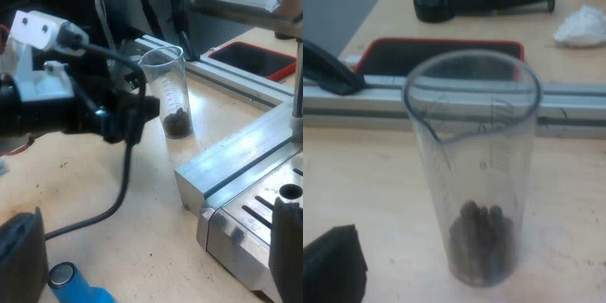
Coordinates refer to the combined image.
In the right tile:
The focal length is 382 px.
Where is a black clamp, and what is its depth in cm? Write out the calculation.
Location: (313, 63)
Edge pixels: (315, 82), (328, 52)
Size in pixels = sqrt((328 - 315)**2 + (82 - 52)**2) = 33 px
Real size ~ 2.5 cm
Distance from the camera = focal length * real size / size in pixels = 382 * 2.5 / 33 = 28.9 cm
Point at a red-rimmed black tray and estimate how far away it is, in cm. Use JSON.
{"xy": [401, 55], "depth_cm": 34.8}
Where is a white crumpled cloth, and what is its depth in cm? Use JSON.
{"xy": [584, 28], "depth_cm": 36.4}
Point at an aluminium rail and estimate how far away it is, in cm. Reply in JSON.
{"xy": [597, 104], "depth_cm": 27.4}
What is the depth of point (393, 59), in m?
0.344
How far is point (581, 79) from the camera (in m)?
0.344
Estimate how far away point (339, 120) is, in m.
0.296
